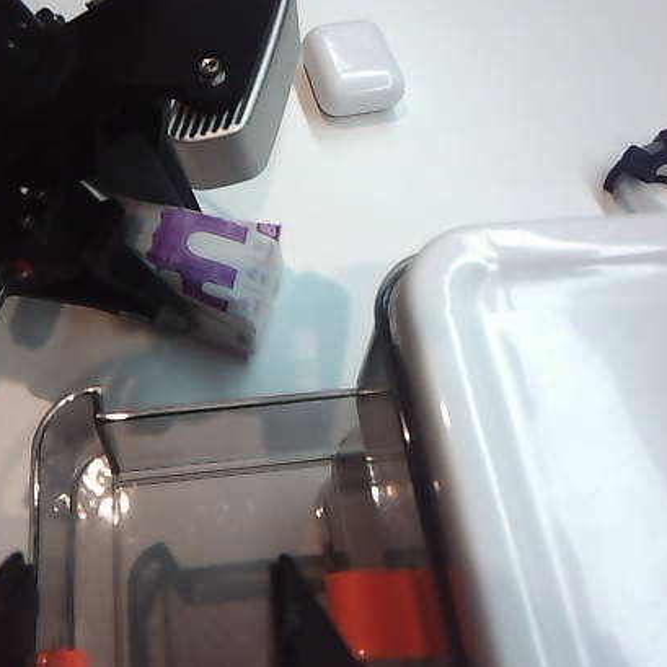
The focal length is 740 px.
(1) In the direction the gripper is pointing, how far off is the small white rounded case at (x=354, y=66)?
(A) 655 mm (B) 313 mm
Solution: B
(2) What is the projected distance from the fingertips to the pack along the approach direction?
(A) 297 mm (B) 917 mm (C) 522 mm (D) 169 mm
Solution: D
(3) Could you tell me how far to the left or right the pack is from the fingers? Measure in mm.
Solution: right by 4 mm
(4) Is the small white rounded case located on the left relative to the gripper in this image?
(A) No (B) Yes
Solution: A
